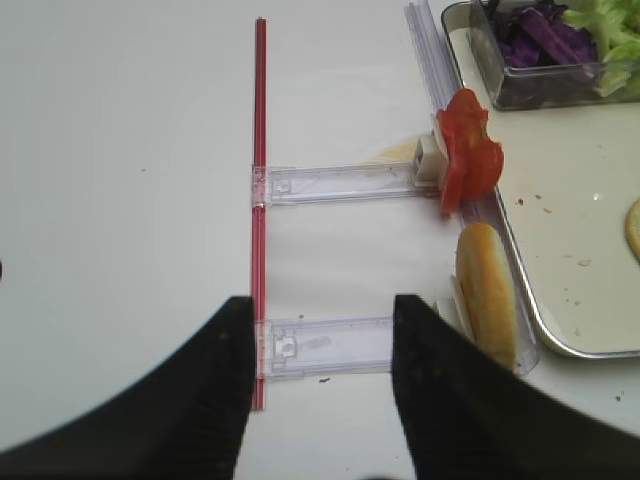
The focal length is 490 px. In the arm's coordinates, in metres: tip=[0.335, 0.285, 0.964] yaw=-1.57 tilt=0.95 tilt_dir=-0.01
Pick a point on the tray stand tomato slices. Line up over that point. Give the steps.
Tray stand tomato slices: pixel (469, 150)
Where the gripper would land: (320, 454)
Gap right in the picture ≈ 0.114 m
Gap up in the picture ≈ 0.197 m
Picture right, in the arm's axes = (cos(yaw), sin(yaw)) = (cos(-1.57), sin(-1.57)) = (0.001, -1.000)
Picture up, in the arm's axes = (-sin(yaw), cos(yaw)) = (1.000, 0.001)
Move = gap right * picture right + gap up * picture up = 0.114 * (0.001, -1.000) + 0.197 * (1.000, 0.001) = (0.197, -0.114) m
Goal = tip + move = (0.335, 0.285) + (0.197, -0.114) = (0.532, 0.171) m
Distance to move = sqrt(0.197^2 + (-0.114)^2) = 0.228 m
Already lined up (within 0.02 m)? 0.228 >= 0.02, so no
